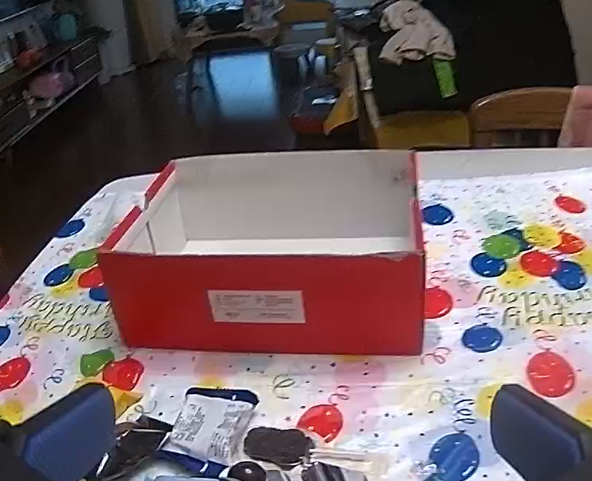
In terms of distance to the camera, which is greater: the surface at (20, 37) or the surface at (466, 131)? The surface at (20, 37).
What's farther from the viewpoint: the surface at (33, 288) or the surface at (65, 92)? The surface at (65, 92).
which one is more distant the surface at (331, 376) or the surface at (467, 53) The surface at (467, 53).
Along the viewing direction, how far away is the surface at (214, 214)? Around 0.70 m.
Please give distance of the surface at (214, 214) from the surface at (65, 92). Around 3.69 m.
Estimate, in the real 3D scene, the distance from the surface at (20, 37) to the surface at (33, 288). Around 3.81 m.
